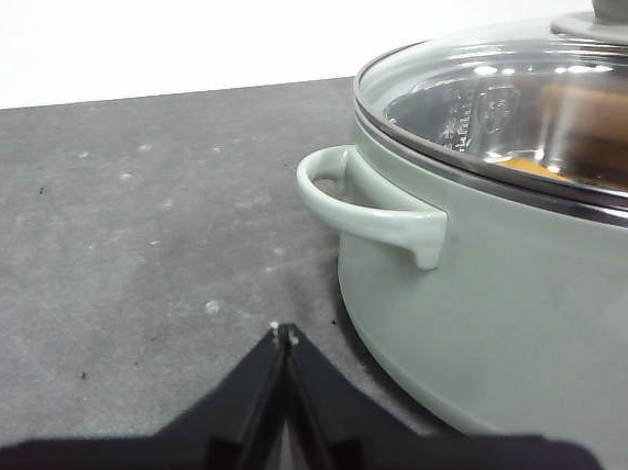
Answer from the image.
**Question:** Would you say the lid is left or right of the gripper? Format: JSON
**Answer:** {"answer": "right"}

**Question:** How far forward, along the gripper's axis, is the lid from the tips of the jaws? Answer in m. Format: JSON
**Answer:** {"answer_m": 0.228}

